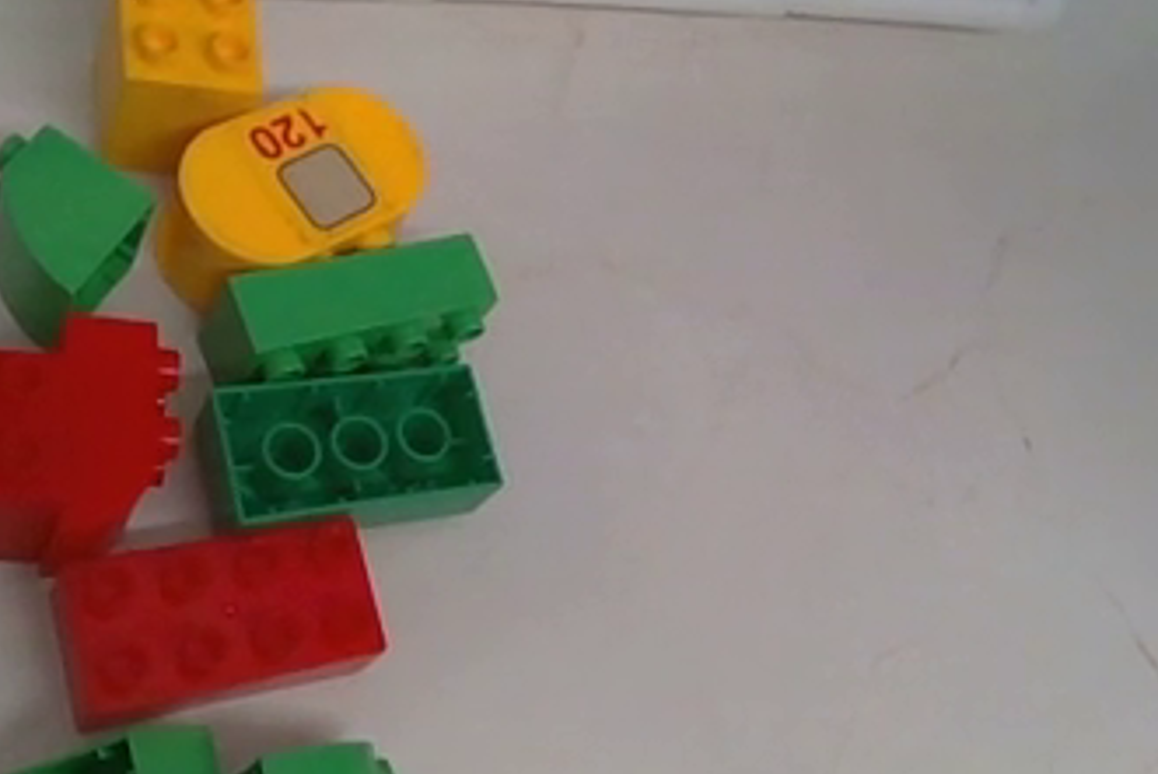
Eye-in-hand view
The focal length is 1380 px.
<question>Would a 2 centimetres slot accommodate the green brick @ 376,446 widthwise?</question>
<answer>no</answer>
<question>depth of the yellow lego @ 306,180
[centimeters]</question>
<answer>around 32.1 centimetres</answer>
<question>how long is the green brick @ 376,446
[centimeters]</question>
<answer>around 6.7 centimetres</answer>
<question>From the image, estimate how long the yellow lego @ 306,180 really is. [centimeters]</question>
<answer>around 6.6 centimetres</answer>
